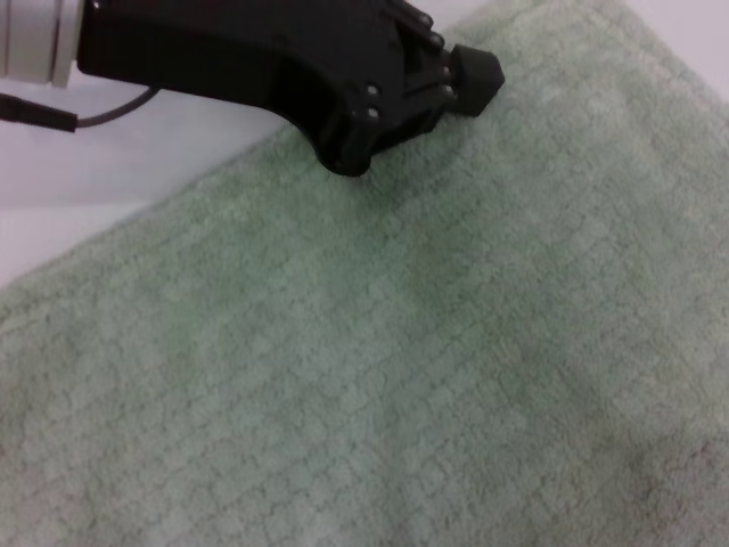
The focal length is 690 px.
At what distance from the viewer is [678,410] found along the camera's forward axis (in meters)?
0.215

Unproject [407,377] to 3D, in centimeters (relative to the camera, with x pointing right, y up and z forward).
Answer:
(1.1, -3.3, 22.2)

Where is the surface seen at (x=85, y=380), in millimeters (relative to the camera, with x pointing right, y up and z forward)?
(-93, -34, 226)

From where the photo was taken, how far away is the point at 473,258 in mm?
239

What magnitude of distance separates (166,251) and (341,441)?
0.092m

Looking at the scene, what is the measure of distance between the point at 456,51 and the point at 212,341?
0.424 ft

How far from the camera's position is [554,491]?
0.206 m

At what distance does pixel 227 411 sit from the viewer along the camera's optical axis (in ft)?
0.722

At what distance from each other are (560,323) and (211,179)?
0.443 ft

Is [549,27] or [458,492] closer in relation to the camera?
[458,492]

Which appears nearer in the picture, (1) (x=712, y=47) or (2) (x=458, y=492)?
(2) (x=458, y=492)

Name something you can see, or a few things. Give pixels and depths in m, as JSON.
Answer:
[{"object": "ribbed towel", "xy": [432, 364], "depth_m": 0.224}]

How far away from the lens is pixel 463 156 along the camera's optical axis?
0.256 meters

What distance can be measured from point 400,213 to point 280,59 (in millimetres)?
75

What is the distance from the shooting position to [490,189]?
0.819 ft

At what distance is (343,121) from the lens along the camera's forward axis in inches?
7.90

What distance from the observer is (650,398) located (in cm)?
21.7
